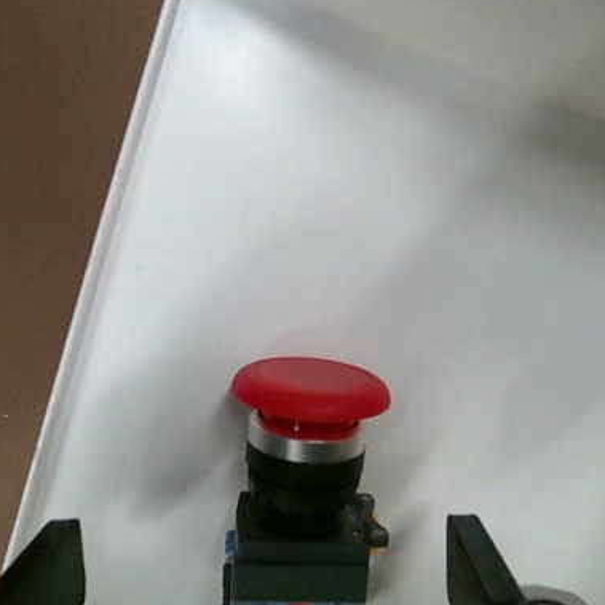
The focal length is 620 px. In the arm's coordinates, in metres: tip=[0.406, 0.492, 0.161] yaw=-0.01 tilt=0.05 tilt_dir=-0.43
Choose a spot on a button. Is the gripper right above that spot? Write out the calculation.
Button: pixel (305, 518)
Spot straight below the gripper: (264, 527)
Error right in the image: about 0.010 m
Error up in the image: about 0.012 m
Image right, in the arm's axes = (cos(yaw), sin(yaw)) = (cos(-0.01), sin(-0.01)) = (1.000, -0.010)
Image up, in the arm's axes = (-sin(yaw), cos(yaw)) = (0.010, 1.000)
Move = error right * image right + error up * image up = 0.010 * (1.000, -0.010) + 0.012 * (0.010, 1.000) = (0.010, 0.012) m
Target = tip + move = (0.406, 0.492) + (0.010, 0.012) = (0.416, 0.504) m
Distance to move = sqrt(0.010^2 + 0.012^2) = 0.016 m
Lined up (within 0.02 m)? 0.016 < 0.02, so yes
